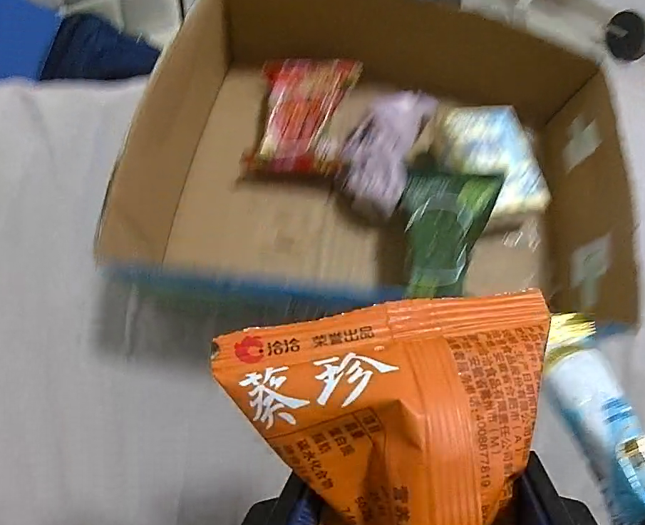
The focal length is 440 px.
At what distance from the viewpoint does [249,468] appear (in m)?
0.281

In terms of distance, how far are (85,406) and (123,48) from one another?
0.740 m

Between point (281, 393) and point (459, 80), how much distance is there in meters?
0.383

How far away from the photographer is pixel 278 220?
348mm

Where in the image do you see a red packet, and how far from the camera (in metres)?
(302, 119), 0.350 metres

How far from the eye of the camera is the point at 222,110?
378mm

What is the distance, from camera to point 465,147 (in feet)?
1.075

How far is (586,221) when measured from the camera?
0.303 metres

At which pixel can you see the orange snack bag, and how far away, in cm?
(393,466), 8.3 cm

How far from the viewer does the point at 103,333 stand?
1.017ft

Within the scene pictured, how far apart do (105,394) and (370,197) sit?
25.1cm

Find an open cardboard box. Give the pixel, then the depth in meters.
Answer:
(184, 98), 0.300 meters

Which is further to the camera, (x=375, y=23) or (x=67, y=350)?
(x=375, y=23)

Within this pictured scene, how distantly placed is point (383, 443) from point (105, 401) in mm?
280

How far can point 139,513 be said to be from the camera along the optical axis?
0.860 feet

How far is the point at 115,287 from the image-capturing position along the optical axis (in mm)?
324

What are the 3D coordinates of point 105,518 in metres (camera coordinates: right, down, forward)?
(-0.175, 0.176, 0.258)

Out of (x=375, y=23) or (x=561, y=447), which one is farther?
(x=375, y=23)

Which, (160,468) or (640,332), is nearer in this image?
(160,468)

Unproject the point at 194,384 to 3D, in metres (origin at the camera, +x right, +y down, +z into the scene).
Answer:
(-0.096, 0.084, 0.301)
